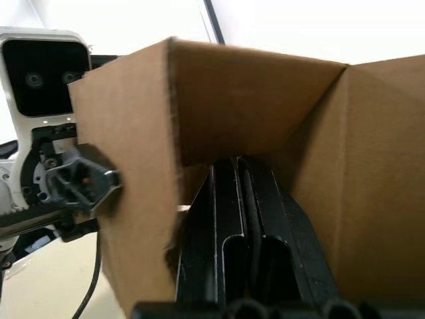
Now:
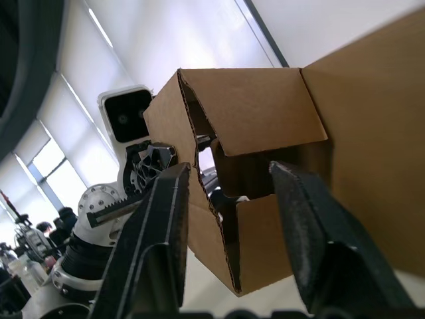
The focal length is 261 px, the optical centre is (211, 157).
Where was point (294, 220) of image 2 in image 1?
on the gripper
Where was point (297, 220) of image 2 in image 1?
on the gripper
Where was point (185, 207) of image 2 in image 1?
on the gripper
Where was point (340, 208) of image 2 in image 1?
on the gripper
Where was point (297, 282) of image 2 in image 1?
on the gripper
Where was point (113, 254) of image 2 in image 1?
on the gripper
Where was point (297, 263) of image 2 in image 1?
on the gripper
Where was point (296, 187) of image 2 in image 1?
on the gripper
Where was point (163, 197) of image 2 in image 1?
on the gripper
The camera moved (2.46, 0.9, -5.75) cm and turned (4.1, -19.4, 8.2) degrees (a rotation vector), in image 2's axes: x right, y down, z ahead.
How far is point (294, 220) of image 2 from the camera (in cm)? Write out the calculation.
Match in image 1: it moves with the camera, so can't triangulate
Estimated depth ≈ 7.3 cm
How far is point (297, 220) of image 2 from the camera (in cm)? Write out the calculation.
Match in image 1: it moves with the camera, so can't triangulate
Estimated depth ≈ 7.1 cm
